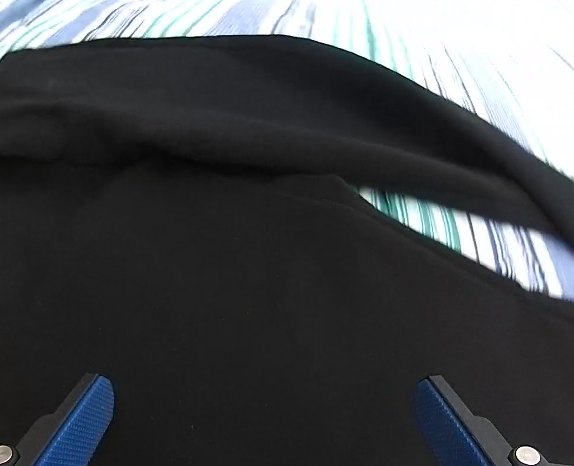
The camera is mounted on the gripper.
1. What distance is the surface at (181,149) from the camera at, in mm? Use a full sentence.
The image puts the surface at (181,149) at a depth of 186 millimeters.
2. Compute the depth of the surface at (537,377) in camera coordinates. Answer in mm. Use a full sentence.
The z-distance from the camera to the surface at (537,377) is 135 millimeters.
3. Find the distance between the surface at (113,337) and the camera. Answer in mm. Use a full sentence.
The range from the camera to the surface at (113,337) is 119 millimeters.
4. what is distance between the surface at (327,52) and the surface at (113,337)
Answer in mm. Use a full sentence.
Going straight from the surface at (327,52) to the surface at (113,337) covers 258 millimeters.
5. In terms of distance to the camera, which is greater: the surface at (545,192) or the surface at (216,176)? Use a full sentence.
Out of the surface at (545,192) and the surface at (216,176), the one further from the camera is the surface at (545,192).
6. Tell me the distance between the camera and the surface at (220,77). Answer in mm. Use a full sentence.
The depth of the surface at (220,77) is 256 millimeters.
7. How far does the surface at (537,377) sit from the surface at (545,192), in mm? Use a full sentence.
The surface at (537,377) lies at a distance from the surface at (545,192) of about 170 millimeters.
